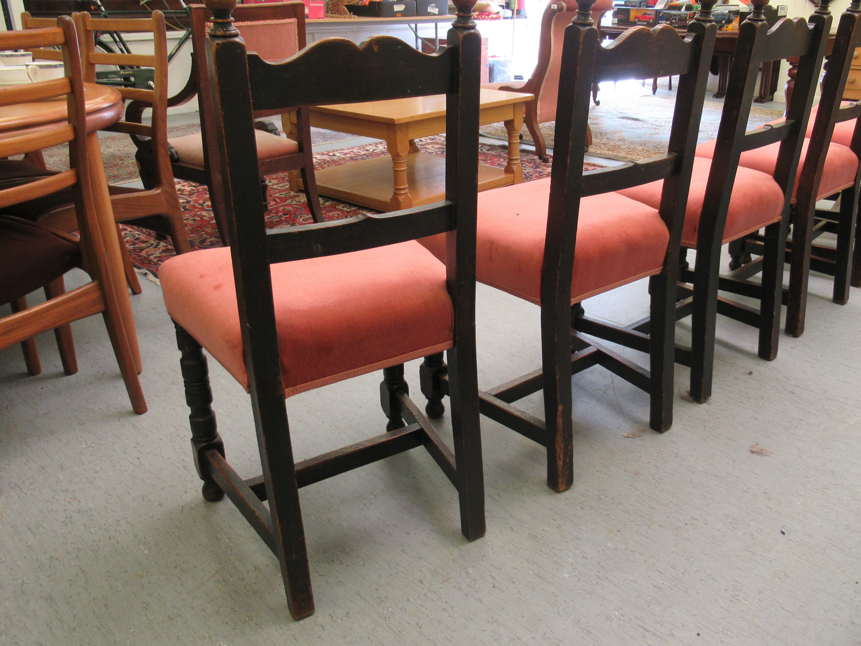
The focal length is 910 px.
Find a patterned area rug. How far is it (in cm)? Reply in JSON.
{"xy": [290, 201], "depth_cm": 346.9}
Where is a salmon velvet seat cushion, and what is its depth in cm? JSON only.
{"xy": [320, 310], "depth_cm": 148.9}
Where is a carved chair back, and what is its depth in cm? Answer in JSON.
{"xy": [362, 231], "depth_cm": 145.6}
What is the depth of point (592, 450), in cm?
195.6
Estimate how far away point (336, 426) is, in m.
2.018
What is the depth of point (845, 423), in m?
2.036
